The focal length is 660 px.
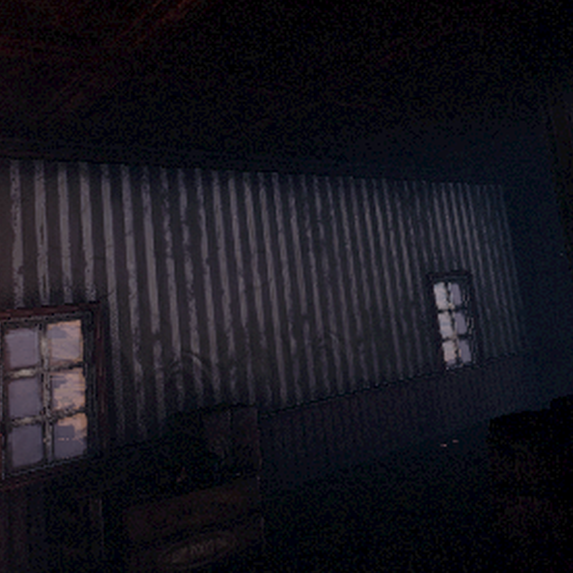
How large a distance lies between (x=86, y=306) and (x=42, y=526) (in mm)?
1951

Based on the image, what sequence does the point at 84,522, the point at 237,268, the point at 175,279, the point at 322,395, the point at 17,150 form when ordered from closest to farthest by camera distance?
1. the point at 84,522
2. the point at 17,150
3. the point at 175,279
4. the point at 237,268
5. the point at 322,395

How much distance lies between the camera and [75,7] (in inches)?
162

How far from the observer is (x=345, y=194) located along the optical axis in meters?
9.22

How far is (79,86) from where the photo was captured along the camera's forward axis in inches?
214

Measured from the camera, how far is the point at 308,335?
338 inches

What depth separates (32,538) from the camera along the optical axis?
21.4ft

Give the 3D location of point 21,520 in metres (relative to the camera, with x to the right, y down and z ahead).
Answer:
(-2.26, 1.97, 6.47)

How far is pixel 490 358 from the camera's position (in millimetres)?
10677

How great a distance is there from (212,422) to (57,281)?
2.05 m

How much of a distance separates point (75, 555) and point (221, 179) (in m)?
4.09

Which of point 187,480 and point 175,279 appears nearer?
point 187,480

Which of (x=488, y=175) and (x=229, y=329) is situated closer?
(x=229, y=329)

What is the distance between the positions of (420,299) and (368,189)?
1825 millimetres

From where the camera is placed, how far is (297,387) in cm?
840

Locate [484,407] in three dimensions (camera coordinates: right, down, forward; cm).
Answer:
(309, 183, 1038)

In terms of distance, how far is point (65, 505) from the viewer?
252 inches

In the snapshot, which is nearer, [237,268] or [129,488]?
[129,488]

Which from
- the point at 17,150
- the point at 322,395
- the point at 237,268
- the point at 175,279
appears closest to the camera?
the point at 17,150

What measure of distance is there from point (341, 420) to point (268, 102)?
4.28m

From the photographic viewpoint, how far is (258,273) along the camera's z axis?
27.0ft

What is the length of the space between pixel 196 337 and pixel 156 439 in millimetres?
1101

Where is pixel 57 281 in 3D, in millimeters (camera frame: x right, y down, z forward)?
(-2206, -97, 6834)
